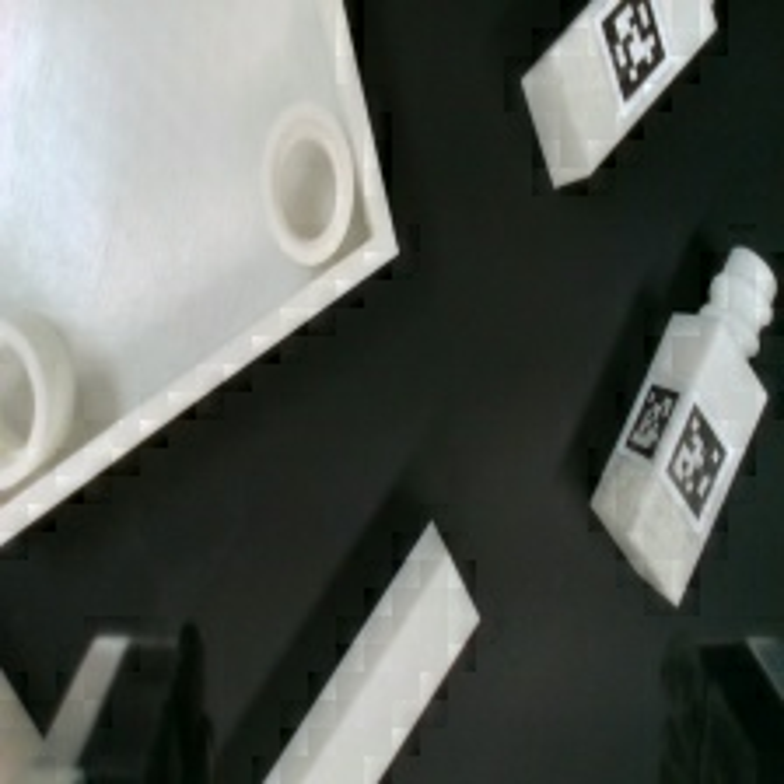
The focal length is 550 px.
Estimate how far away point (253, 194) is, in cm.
21.9
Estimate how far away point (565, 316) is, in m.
0.247
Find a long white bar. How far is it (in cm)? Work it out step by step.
Pixel: (418, 631)
Edge pixels: (347, 652), (426, 703)
Size in the image = √((426 − 347)² + (703 − 652)²) = 94 px
Physical size ≈ 3.6 cm
Distance = focal length × physical size / size in the image = 550 × 3.6 / 94 = 21.1 cm
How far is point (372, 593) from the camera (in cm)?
24.0
